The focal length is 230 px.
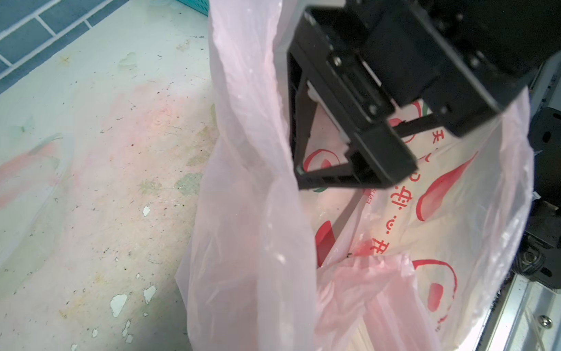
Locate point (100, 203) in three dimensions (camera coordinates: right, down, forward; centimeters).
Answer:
(-23.9, 3.5, 30.9)

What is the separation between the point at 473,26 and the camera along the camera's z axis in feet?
0.225

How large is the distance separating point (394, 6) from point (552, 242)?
0.949 feet

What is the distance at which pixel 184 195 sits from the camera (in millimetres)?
299

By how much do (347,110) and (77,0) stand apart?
25.63 inches

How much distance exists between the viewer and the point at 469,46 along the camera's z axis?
0.229ft

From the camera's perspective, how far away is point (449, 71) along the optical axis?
68 millimetres

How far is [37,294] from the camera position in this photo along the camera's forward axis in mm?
268

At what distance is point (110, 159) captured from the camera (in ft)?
1.111

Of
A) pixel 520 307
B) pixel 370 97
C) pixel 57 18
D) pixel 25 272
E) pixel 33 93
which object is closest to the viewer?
pixel 370 97

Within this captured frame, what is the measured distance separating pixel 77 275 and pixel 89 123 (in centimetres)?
22.3

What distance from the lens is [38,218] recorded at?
31.1 cm

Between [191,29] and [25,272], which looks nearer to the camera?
[25,272]

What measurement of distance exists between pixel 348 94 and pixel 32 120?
1.769 ft

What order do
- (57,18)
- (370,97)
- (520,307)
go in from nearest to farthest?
(370,97) → (520,307) → (57,18)

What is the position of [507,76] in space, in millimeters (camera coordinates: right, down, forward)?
(68, -27, 68)

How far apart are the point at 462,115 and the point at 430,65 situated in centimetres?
1.7

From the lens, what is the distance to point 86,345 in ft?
0.780

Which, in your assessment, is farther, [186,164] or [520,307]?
[186,164]

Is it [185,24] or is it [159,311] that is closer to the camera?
[159,311]

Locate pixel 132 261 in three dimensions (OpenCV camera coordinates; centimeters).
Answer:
(-17.4, 9.5, 27.1)

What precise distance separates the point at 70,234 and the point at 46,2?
0.429 metres

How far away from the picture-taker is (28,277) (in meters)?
0.278
